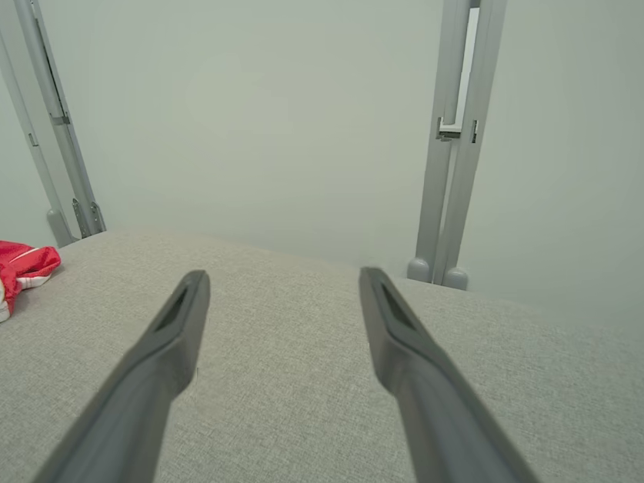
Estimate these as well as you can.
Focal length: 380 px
[request] What depth does the camera see the point at (105, 254) at?
1: 52.6 centimetres
2: 32.2 centimetres
[reply] 1
[request] Range to the point at (618, 308)?
1: 113.3 centimetres
2: 197.7 centimetres
3: 64.9 centimetres
[reply] 3
[request] I want to know how far the point at (460, 258) is from the camera.
1: 299.9 centimetres
2: 72.5 centimetres
3: 147.5 centimetres
[reply] 2
[request] Which is closer to the camera if you compare the point at (447, 46) and the point at (421, 215)?
1: the point at (421, 215)
2: the point at (447, 46)
[reply] 2
[request] Tell me the distance from the camera to the point at (356, 192).
1: 130.4 centimetres
2: 75.7 centimetres
3: 224.5 centimetres
4: 44.0 centimetres
[reply] 2
[request] what is distance of the point at (602, 229) to the camera
1: 61.1 centimetres
2: 38.9 centimetres
3: 96.1 centimetres
4: 151.1 centimetres
[reply] 1
